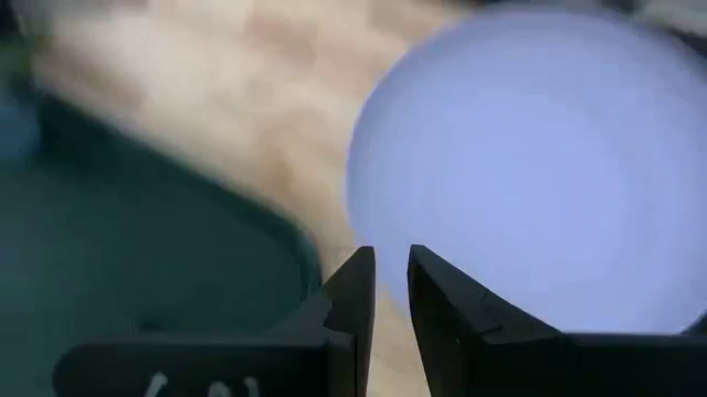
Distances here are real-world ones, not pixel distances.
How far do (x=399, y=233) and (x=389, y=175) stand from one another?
0.05 metres

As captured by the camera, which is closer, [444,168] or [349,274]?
[349,274]

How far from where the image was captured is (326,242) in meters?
0.29

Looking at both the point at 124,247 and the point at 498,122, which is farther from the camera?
the point at 124,247

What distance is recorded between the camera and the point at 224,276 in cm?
30.4

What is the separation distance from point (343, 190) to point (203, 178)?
4.84 inches

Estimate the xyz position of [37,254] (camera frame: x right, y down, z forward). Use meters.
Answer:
(-0.317, 0.056, 0.353)

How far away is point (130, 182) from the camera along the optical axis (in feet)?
1.15

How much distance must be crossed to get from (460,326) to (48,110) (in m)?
0.50

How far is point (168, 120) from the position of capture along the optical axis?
0.36m

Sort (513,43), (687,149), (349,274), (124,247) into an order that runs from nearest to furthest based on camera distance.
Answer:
(349,274)
(687,149)
(513,43)
(124,247)

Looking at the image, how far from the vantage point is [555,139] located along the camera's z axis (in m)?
0.27

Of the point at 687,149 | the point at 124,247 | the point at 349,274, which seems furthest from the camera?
the point at 124,247

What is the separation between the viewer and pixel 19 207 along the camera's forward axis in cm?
37.3

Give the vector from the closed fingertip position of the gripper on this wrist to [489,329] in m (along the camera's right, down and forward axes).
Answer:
(0.012, 0.003, -0.050)

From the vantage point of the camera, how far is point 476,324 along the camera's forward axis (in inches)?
2.40

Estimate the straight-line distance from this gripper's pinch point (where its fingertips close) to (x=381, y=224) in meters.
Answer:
0.16

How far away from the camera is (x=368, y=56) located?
1.084 ft

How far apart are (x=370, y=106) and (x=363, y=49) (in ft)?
0.27

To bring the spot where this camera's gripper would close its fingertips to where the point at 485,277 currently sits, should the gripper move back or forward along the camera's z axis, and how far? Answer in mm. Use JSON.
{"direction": "forward", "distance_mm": 144}

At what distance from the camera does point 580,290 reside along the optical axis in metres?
0.23

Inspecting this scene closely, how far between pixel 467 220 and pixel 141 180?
0.30 m

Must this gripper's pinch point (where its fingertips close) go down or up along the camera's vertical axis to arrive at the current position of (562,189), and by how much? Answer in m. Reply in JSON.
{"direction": "up", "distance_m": 0.025}

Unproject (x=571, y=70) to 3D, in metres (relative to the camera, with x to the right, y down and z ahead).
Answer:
(0.162, -0.096, 0.267)

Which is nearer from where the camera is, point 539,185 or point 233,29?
point 539,185

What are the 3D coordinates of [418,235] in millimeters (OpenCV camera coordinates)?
(47, 28, 272)

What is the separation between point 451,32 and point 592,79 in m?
0.11
